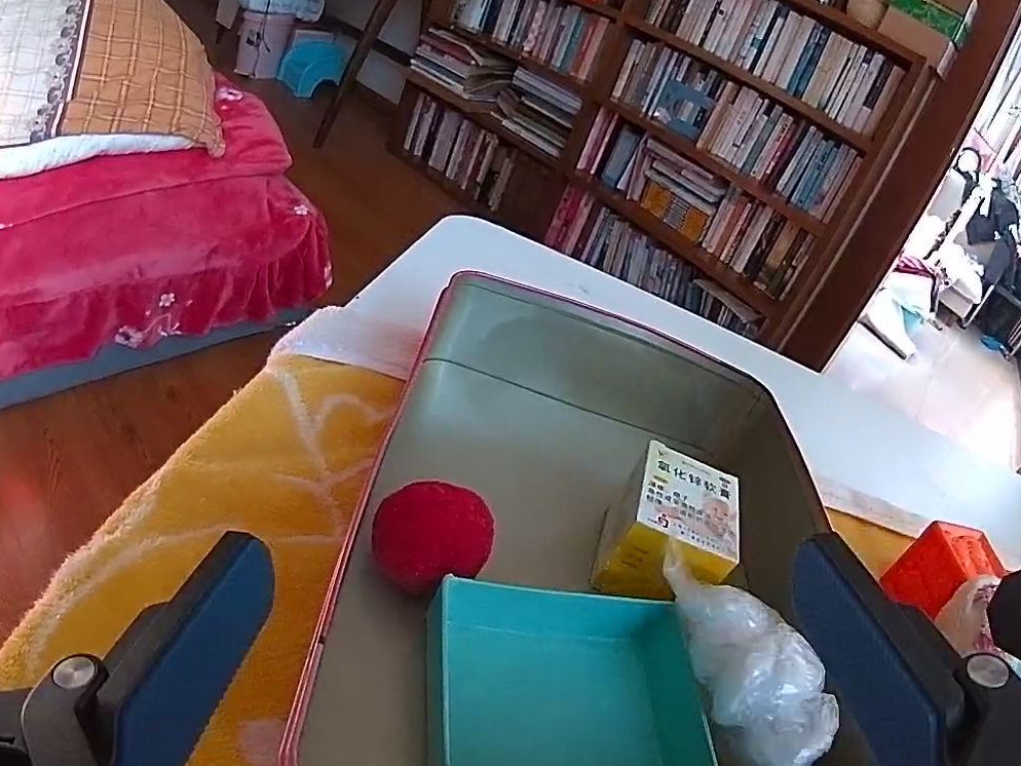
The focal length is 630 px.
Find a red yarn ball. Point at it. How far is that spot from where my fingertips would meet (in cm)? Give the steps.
Where the fingertips would meet: at (530, 520), depth ≈ 13.1 cm
Red yarn ball: at (432, 528), depth ≈ 19.9 cm
Forward = object depth − fingertip depth = 19.9 − 13.1 = 6.8 cm
Right of the fingertips ≈ -3.2 cm
Down from the fingertips ≈ 2.1 cm
Distance = √(forward² + right² + down²) = √(6.8² + (-3.2)² + 2.1²) = 7.8 cm
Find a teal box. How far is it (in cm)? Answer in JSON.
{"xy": [570, 732], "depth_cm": 18.0}
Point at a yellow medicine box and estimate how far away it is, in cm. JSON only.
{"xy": [684, 500], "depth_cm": 23.6}
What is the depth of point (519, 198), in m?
2.074
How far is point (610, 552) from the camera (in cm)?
23.4
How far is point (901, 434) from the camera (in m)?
0.487
